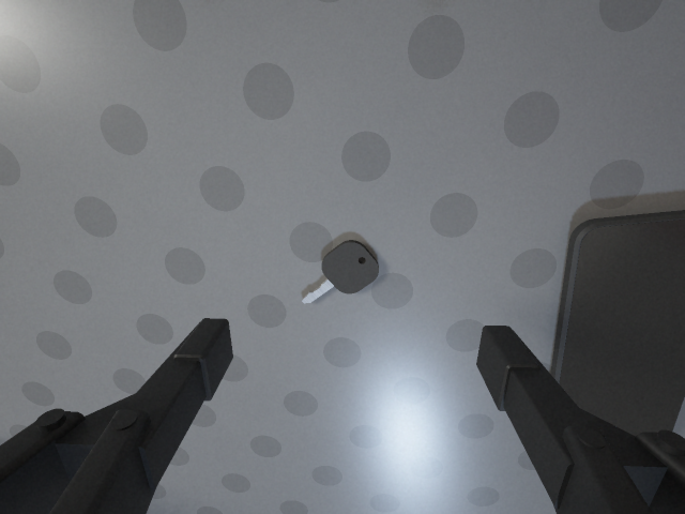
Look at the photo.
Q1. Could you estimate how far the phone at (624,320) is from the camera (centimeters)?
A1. 18.3cm

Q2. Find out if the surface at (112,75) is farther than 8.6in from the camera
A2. no

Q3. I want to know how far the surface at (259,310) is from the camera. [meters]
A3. 0.207m

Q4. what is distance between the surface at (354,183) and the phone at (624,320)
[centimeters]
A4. 15.8cm

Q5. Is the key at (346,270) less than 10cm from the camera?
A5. no

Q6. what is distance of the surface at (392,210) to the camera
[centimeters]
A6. 17.6cm

